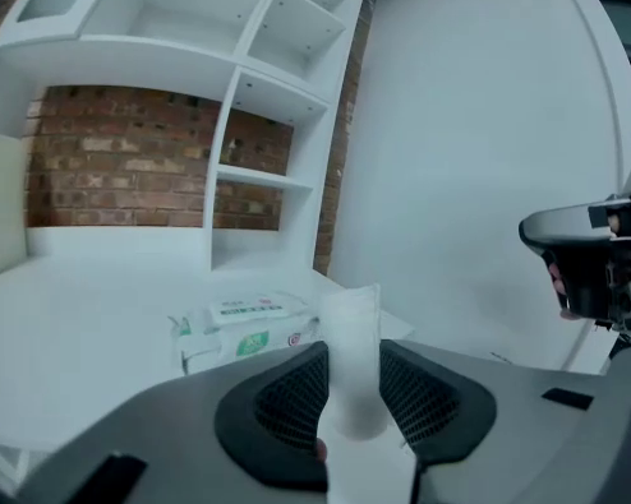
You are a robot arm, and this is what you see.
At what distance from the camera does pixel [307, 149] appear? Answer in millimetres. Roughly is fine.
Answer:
570
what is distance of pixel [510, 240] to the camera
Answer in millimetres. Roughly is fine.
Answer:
355
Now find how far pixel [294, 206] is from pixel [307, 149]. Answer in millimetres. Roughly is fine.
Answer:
184
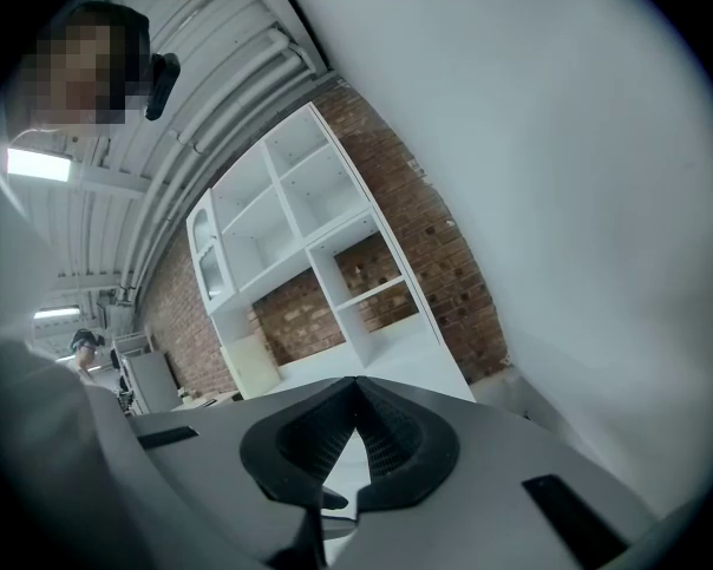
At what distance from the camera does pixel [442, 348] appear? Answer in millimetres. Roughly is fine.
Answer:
482
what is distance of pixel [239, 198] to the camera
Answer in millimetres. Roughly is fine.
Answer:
935
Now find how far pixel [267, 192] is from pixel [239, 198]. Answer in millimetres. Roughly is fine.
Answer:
463
